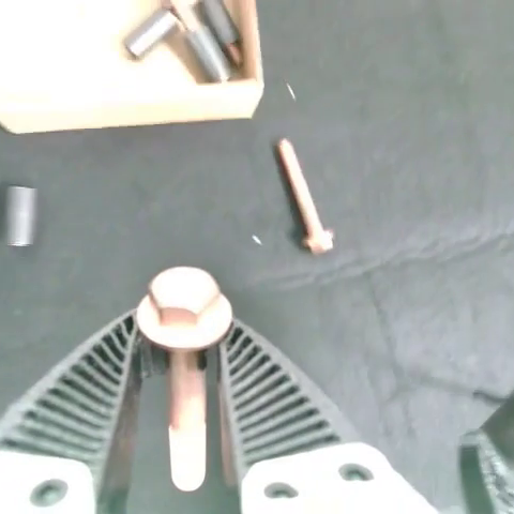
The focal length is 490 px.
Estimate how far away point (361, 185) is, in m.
0.29
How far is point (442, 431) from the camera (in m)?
0.30
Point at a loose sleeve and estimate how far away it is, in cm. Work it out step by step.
Position in the image: (19, 214)
Edges: (18, 246), (21, 187)
Apparent size = √((21 - 18)² + (246 - 187)²) = 59 px
Actual size ≈ 3.4 cm
Distance = focal length × actual size / apparent size = 490 × 3.4 / 59 = 28.2 cm
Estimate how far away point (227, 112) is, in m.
0.28
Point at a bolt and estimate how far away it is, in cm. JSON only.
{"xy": [186, 375], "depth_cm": 11.6}
